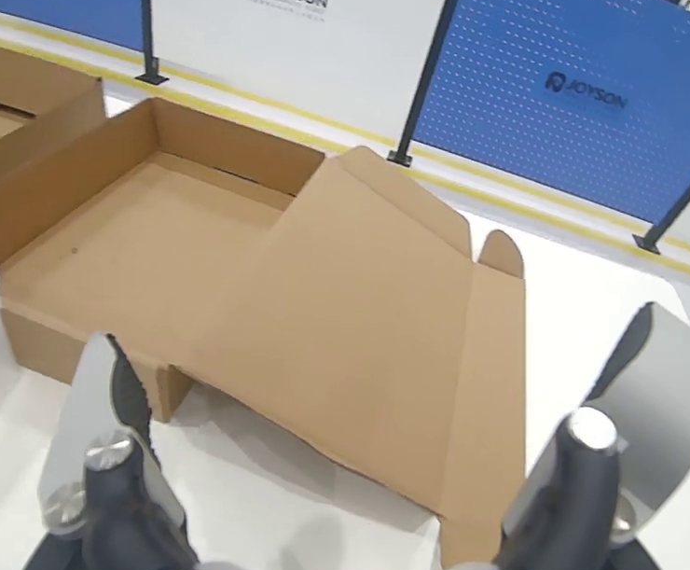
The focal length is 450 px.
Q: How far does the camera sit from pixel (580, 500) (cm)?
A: 6.8 centimeters.
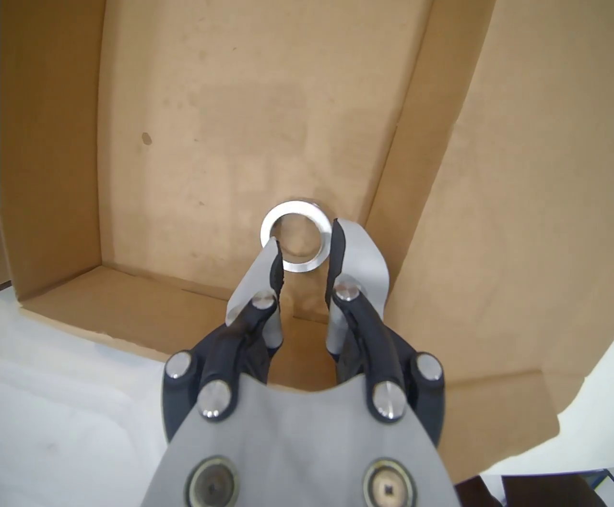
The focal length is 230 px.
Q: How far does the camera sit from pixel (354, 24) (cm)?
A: 12.6 centimeters.
